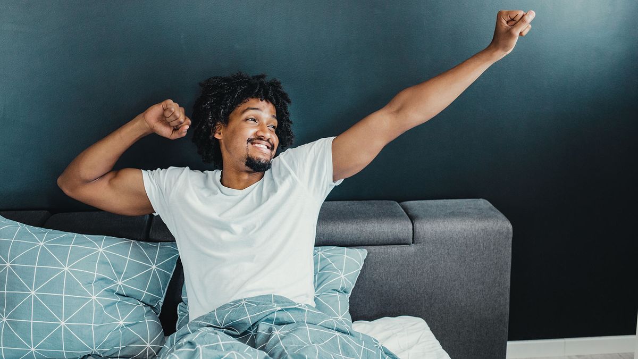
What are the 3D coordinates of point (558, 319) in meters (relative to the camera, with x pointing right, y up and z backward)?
(1.08, -0.63, -2.38)

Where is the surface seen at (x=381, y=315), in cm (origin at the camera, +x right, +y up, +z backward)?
(23, -50, -197)

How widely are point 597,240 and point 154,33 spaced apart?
203cm

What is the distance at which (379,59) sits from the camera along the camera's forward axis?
80.7 inches

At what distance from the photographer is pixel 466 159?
2178 mm

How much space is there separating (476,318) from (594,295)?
73cm

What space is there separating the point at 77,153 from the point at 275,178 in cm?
86

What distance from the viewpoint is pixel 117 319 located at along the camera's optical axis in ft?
5.56

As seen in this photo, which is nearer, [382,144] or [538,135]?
[382,144]

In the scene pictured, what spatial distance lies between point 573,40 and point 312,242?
132 cm

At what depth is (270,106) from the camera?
5.93ft

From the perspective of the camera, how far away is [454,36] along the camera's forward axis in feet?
6.70

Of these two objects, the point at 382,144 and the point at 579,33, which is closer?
the point at 382,144

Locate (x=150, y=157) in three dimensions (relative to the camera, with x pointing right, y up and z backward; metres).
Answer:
(-0.67, 0.09, -2.09)

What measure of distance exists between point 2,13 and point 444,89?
63.2 inches

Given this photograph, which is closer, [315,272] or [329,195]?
[315,272]

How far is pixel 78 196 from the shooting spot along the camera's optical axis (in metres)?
1.81

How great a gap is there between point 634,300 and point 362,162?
1594 mm

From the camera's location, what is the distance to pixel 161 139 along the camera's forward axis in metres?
2.08

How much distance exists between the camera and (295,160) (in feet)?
5.65

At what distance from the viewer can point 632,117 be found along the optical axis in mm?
2189
